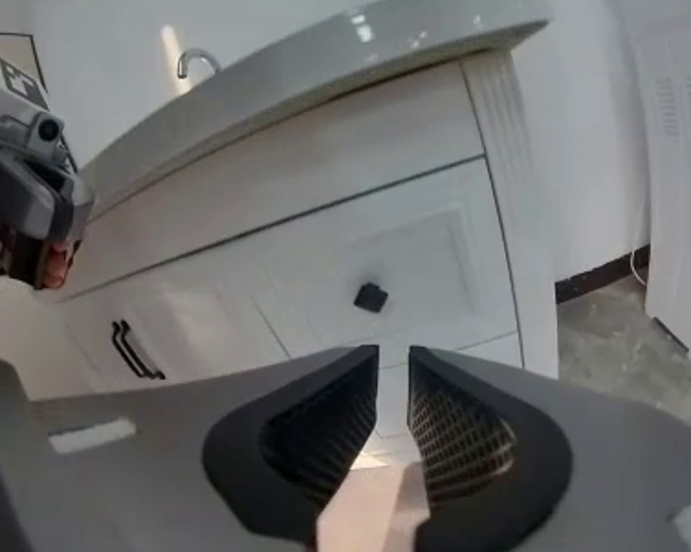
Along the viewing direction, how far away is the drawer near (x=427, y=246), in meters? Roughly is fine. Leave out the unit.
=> 0.28
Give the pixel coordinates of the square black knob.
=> (x=372, y=298)
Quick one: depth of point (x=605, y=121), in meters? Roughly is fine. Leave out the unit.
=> 0.48
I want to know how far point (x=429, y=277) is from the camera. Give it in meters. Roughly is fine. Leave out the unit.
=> 0.30
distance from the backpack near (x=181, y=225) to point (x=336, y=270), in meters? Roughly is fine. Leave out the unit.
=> Not in view.
